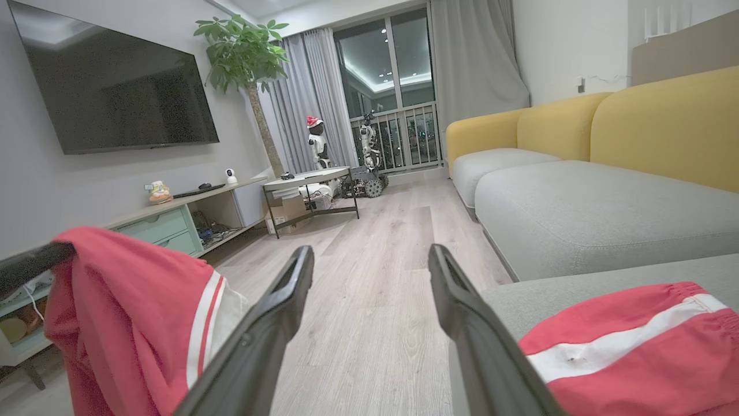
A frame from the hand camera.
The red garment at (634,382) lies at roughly 24 centimetres from the camera.
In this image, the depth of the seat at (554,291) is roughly 47 centimetres.
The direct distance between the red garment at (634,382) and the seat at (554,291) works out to 25 centimetres.
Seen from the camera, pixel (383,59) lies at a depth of 380 centimetres.
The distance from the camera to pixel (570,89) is 222 centimetres.
